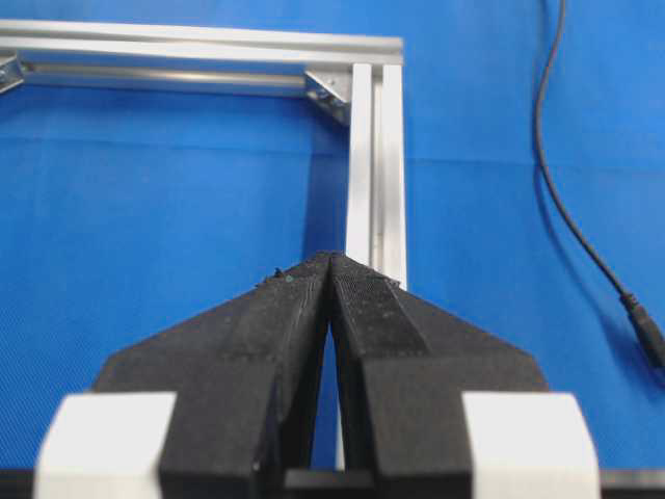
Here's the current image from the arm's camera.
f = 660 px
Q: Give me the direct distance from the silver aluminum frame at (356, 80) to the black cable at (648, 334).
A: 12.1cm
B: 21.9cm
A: B
